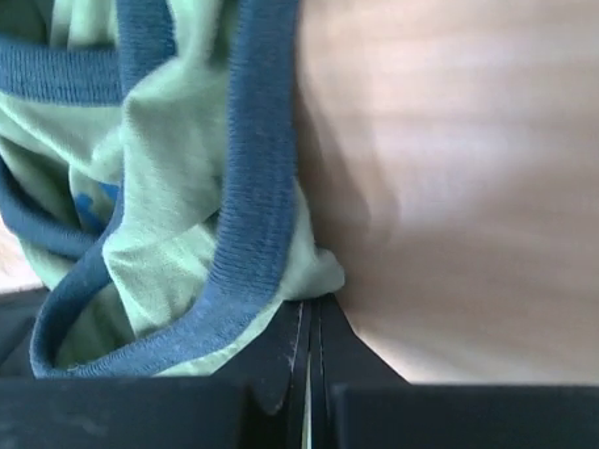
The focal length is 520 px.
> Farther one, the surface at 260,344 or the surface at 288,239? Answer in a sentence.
My answer is the surface at 288,239.
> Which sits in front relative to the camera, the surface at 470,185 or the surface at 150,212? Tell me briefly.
the surface at 470,185
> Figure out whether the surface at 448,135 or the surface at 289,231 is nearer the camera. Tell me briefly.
The surface at 448,135, it seems.
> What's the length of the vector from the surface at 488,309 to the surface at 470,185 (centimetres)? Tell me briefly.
Estimated: 2.9cm.
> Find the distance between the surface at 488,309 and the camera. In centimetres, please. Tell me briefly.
11.1cm from the camera.
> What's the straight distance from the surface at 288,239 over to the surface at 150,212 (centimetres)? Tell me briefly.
Close to 4.3cm.
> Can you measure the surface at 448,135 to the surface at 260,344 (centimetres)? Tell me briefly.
approx 5.5cm
